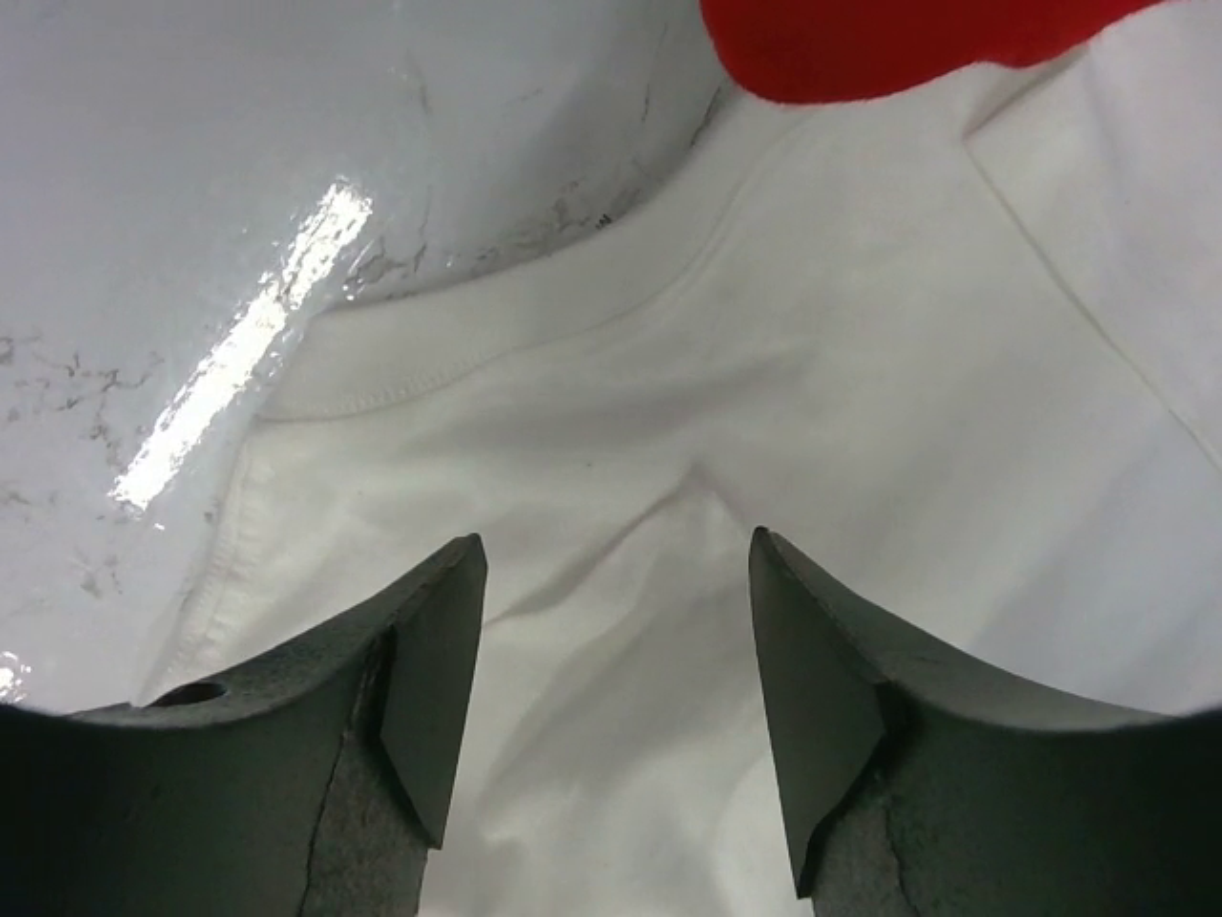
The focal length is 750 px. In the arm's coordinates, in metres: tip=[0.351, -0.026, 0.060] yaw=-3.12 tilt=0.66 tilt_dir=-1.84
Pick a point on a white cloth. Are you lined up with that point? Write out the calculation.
White cloth: at (860, 383)
Where the gripper would land if lowered vertically: (575, 487)
Error right in the image ~ 0.079 m
Error up in the image ~ 0.025 m
Image right, in the arm's axes = (cos(yaw), sin(yaw)) = (cos(-3.12), sin(-3.12)) = (-1.000, -0.022)
Image up, in the arm's axes = (-sin(yaw), cos(yaw)) = (0.022, -1.000)
Move = error right * image right + error up * image up = 0.079 * (-1.000, -0.022) + 0.025 * (0.022, -1.000) = (-0.078, -0.027) m
Target = tip + move = (0.351, -0.026) + (-0.078, -0.027) = (0.273, -0.053) m
Length of the move = sqrt((-0.078)**2 + (-0.027)**2) = 0.083 m
Lined up (within 0.02 m)? 0.083 >= 0.02, so no
